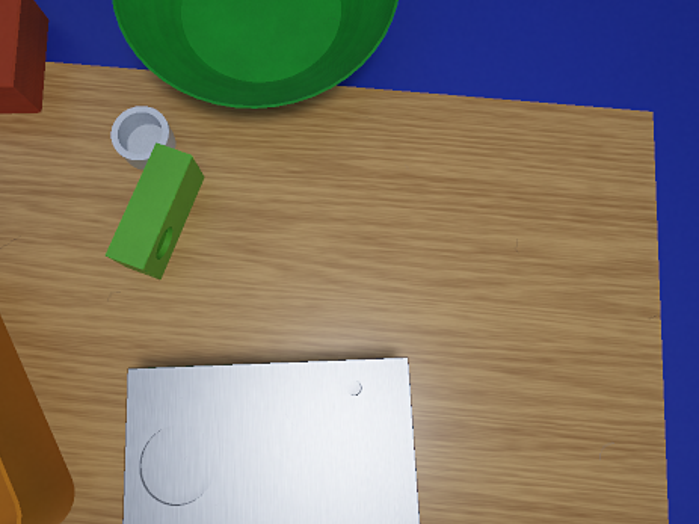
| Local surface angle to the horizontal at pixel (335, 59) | 48° |
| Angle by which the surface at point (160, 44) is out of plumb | 42° |
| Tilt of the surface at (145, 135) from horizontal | 1° |
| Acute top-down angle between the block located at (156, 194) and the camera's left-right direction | 70° |
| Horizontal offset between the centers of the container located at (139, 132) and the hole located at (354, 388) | 17.5 cm |
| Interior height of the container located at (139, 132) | 1.7 cm |
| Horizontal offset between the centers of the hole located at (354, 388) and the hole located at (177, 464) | 8.6 cm |
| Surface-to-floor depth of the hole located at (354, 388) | 0.9 cm |
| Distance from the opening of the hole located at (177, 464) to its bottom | 0.3 cm |
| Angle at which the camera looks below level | 80° |
